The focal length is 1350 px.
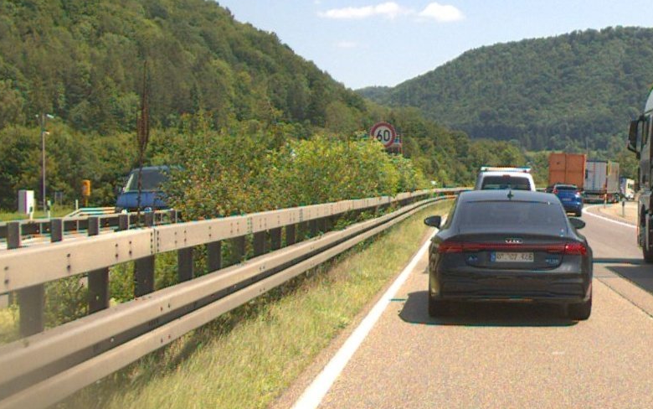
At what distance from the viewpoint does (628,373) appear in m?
10.7

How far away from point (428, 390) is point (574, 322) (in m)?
5.19

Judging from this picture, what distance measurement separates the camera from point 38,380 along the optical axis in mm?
6568

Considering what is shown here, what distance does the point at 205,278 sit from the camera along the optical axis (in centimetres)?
1177

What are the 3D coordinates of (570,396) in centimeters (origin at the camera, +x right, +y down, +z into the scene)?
(173, 131, 951)

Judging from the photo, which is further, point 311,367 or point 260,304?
point 260,304

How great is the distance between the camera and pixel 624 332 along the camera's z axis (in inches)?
538

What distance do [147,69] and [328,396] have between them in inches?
217

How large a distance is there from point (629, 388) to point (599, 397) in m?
0.51

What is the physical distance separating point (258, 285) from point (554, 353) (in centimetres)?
276

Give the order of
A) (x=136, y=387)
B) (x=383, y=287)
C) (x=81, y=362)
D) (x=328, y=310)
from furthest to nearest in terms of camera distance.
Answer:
(x=383, y=287) → (x=328, y=310) → (x=136, y=387) → (x=81, y=362)

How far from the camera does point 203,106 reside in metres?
22.4

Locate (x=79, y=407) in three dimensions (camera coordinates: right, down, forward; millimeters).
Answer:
(-1305, 1034, 7523)

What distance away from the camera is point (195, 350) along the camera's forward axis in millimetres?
10472

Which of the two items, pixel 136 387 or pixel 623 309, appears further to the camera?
pixel 623 309

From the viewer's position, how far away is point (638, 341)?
12857 millimetres

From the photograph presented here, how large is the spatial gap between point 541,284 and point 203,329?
4353 mm

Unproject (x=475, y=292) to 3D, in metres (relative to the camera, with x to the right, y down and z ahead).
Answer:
(1.57, 0.88, 14.30)

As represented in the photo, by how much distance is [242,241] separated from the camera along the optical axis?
14.0 m

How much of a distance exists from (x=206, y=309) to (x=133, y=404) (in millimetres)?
2330

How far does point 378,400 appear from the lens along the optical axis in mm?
9367

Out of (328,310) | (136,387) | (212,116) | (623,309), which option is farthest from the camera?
(212,116)

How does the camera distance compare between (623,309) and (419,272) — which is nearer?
(623,309)
